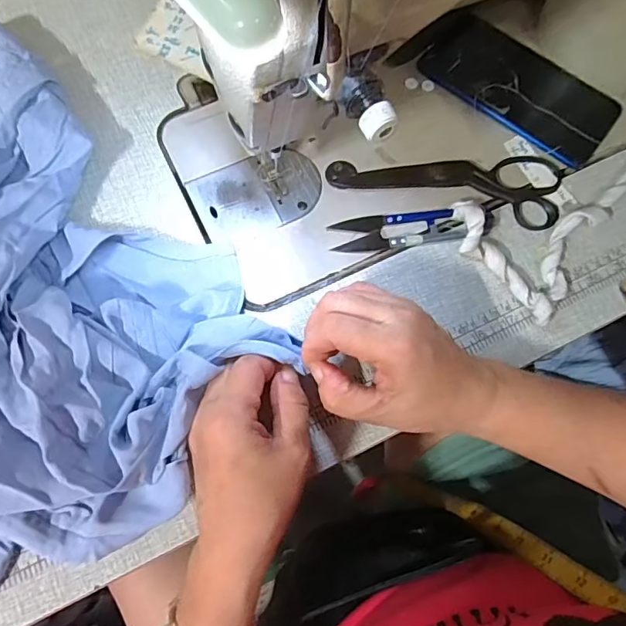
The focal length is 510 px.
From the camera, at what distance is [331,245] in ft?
1.251

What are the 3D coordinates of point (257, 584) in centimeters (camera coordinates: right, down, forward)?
(-3.0, 14.4, 27.3)

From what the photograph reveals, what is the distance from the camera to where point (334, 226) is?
382mm

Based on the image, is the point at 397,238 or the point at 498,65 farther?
the point at 498,65

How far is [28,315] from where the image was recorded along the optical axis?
1.012 ft

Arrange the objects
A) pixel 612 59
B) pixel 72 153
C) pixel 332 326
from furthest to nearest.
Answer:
pixel 612 59 > pixel 72 153 > pixel 332 326

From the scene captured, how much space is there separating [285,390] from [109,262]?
0.543 feet

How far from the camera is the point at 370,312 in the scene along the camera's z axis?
285mm

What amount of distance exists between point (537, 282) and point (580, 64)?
0.637ft

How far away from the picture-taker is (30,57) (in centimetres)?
37.7

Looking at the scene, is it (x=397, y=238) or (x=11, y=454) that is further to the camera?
(x=397, y=238)

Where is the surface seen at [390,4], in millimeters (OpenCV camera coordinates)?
(33, -131, 220)

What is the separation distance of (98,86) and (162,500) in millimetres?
324

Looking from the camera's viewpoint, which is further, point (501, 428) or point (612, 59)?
point (612, 59)

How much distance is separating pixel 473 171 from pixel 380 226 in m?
0.088

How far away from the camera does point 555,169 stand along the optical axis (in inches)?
16.01

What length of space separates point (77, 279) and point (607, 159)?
421 mm

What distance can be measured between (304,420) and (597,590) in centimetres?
21.5

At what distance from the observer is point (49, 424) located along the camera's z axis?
0.923ft

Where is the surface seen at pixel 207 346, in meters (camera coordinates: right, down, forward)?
(-0.064, 0.021, 0.310)

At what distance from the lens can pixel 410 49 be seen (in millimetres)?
428

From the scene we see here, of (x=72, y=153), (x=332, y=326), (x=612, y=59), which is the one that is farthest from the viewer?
(x=612, y=59)

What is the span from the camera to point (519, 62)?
429 mm
